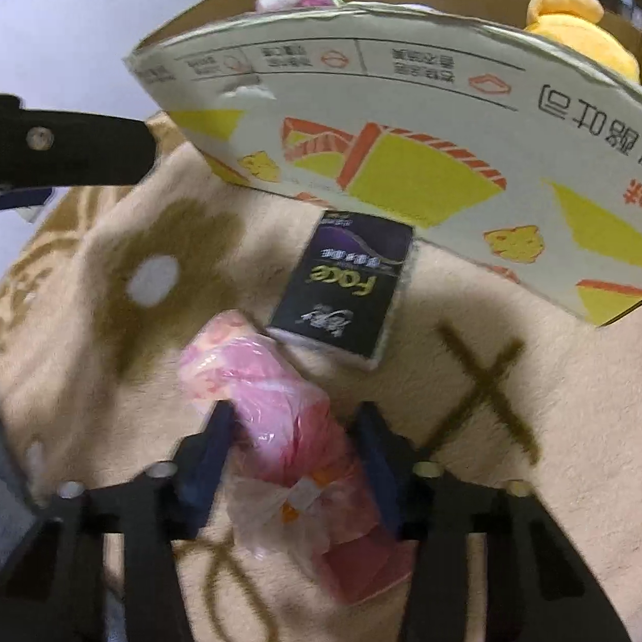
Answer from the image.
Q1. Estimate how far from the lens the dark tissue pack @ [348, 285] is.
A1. 11.7 cm

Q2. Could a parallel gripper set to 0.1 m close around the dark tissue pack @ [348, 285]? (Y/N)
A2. Y

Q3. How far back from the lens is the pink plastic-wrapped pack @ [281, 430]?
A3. 9.8 cm

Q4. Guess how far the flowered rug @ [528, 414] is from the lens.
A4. 9.0 cm

